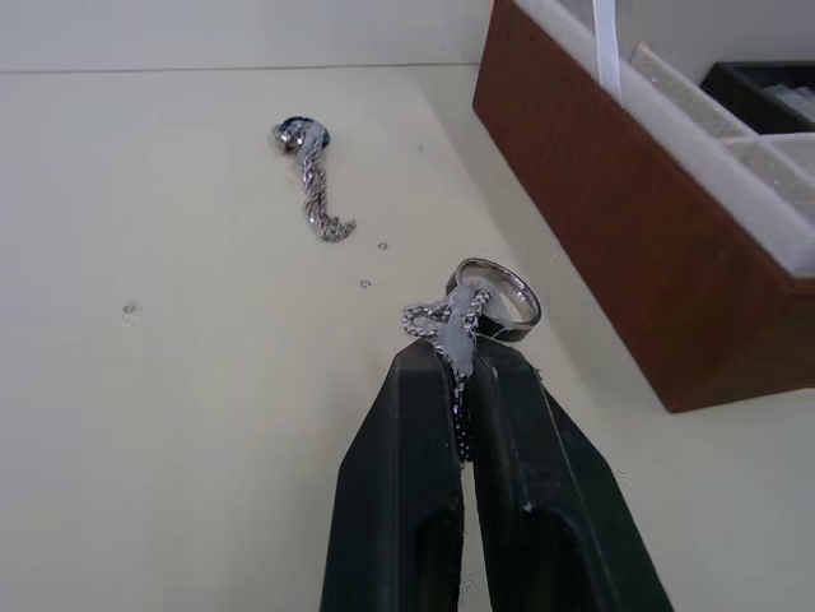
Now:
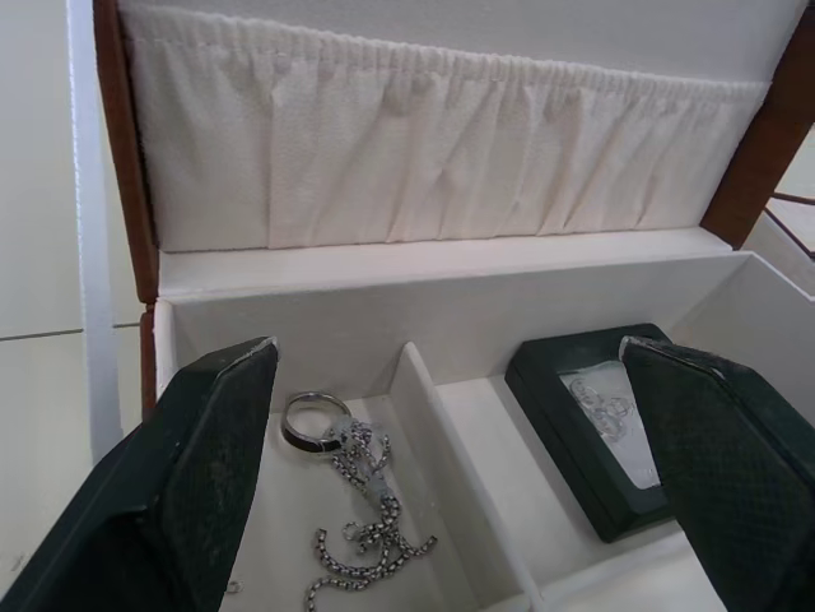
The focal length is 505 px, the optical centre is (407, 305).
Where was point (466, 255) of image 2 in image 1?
out of view
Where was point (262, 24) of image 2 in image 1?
out of view
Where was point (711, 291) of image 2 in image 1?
out of view
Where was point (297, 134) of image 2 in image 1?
out of view
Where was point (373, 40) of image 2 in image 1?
out of view
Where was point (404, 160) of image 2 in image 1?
out of view
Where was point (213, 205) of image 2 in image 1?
out of view
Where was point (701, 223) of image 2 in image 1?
out of view
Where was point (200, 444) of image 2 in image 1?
on the gripper
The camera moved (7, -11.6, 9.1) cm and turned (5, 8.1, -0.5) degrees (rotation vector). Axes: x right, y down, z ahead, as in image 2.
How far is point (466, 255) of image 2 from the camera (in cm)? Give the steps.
Match in image 1: out of view, so can't triangulate
Depth ≈ 17.2 cm
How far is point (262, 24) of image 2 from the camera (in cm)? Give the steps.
Match in image 1: out of view, so can't triangulate
Depth ≈ 11.7 cm
